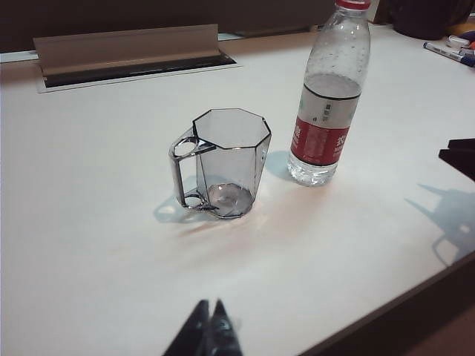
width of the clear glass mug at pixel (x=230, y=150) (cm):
10
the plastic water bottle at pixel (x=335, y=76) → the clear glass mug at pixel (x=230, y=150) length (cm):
14
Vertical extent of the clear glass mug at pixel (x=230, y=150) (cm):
11
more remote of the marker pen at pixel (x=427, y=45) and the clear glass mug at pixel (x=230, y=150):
marker pen
